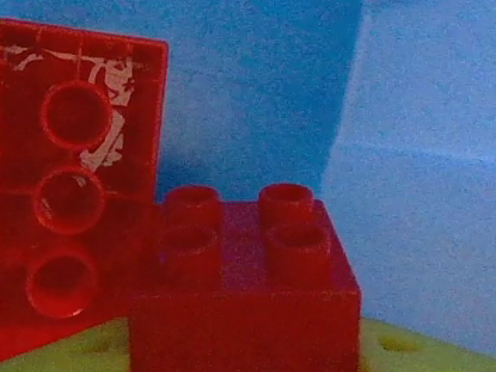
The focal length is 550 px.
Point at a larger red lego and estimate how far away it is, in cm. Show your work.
Pixel: (245, 312)
Edge pixels: (129, 328), (357, 328)
Apparent size = 357 − 129 = 228 px
Physical size ≈ 3.1 cm
Distance from the camera = focal length × physical size / apparent size = 550 × 3.1 / 228 = 7.5 cm
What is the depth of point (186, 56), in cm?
13.3
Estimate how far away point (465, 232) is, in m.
0.107
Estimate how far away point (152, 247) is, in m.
0.085
